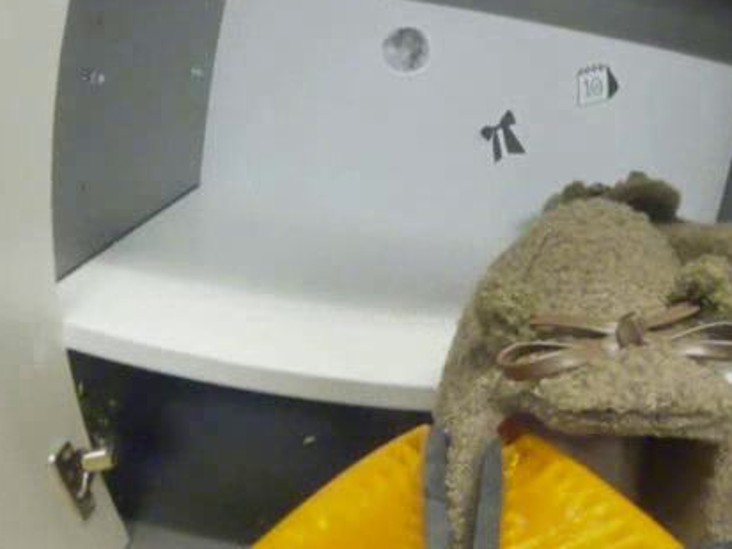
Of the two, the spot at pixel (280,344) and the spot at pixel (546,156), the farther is the spot at pixel (546,156).
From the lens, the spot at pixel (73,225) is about 11.6 inches away.
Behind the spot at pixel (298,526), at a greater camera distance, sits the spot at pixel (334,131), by 15.1 inches.
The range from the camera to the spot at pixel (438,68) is 18.3 inches.
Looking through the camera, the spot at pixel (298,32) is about 17.5 inches away.
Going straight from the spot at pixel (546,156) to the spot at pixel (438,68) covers 5.5 inches.
